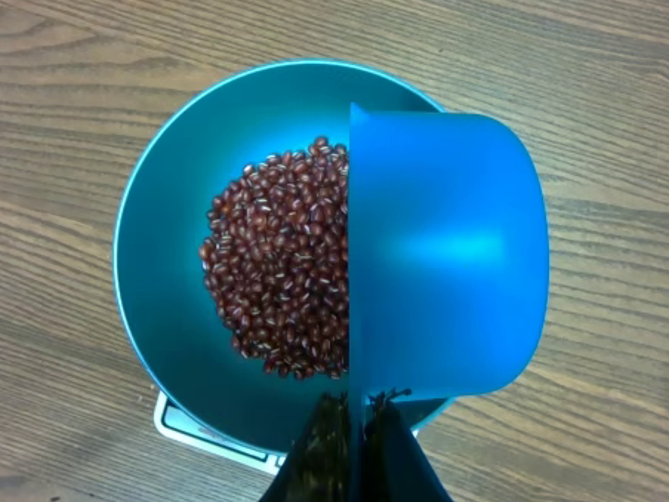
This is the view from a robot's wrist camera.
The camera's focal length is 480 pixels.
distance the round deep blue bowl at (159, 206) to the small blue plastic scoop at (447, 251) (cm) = 16.9
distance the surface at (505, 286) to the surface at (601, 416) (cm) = 25.7
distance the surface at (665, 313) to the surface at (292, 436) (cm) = 24.1
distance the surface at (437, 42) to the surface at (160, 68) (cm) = 17.7
